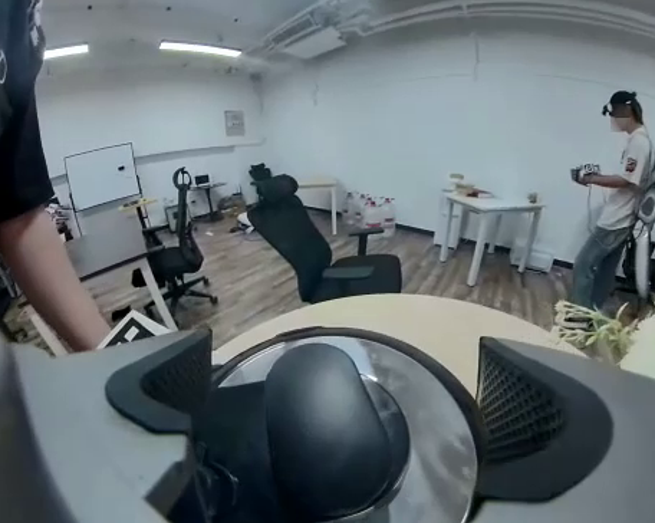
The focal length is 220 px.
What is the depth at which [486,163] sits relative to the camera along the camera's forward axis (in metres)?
2.001

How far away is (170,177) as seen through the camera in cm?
357.1

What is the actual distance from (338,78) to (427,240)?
2.973 m

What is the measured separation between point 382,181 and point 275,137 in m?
2.872

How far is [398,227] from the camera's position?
3.170m

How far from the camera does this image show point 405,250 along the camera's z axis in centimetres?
255.9

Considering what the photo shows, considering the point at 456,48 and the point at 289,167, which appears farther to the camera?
the point at 289,167

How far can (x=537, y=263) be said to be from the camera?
1779mm

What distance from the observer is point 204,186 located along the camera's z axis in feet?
12.027

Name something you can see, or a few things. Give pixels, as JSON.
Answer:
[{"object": "seated lid", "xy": [450, 459]}]

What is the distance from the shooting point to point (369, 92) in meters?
2.584

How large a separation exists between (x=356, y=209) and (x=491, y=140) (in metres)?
2.115

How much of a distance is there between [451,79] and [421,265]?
7.575 ft

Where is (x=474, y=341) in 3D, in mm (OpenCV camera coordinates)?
(362, 209, 464)

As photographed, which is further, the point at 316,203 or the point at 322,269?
the point at 316,203

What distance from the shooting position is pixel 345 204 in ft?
12.012

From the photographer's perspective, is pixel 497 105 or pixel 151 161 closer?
pixel 497 105

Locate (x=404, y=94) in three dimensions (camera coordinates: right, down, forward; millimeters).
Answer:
(1017, -2233, 2284)
